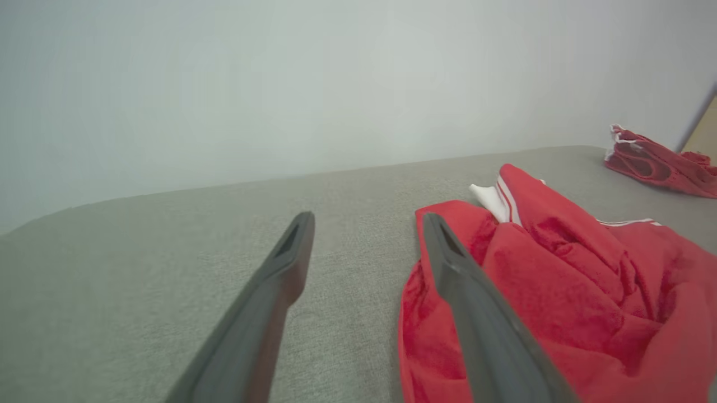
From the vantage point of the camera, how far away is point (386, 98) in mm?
572

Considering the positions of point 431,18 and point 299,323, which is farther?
point 431,18

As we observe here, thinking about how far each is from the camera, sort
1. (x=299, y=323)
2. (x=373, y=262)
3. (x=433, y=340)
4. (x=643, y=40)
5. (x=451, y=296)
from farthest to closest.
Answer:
(x=643, y=40) > (x=373, y=262) > (x=299, y=323) > (x=433, y=340) > (x=451, y=296)

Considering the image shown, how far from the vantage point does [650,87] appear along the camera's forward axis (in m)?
0.77

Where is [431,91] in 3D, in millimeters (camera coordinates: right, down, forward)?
(157, -266, 592)

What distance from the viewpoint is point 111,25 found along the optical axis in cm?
38.6

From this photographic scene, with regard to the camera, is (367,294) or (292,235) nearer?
(292,235)

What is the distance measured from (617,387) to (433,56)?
0.59 metres

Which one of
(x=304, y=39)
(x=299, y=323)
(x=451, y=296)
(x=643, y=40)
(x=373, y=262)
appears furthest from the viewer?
(x=643, y=40)

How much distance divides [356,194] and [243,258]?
158 millimetres

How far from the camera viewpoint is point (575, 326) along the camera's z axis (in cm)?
18.4

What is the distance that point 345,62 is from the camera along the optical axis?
514 mm

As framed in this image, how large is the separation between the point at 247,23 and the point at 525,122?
685mm

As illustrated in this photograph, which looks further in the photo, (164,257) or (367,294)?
(164,257)

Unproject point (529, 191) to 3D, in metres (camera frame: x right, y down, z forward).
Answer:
(0.170, -0.021, 0.269)

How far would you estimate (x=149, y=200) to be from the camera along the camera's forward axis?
353mm

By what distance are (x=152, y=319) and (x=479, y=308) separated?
0.24 meters

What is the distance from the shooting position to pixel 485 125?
2.219 ft

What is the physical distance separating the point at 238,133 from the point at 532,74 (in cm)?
68.8

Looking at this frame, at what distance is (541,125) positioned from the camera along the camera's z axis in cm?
73.0

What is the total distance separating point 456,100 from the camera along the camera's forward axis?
62.1cm

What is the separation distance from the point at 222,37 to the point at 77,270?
398mm

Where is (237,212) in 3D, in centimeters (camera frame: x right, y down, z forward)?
(-14.3, 0.0, 31.8)
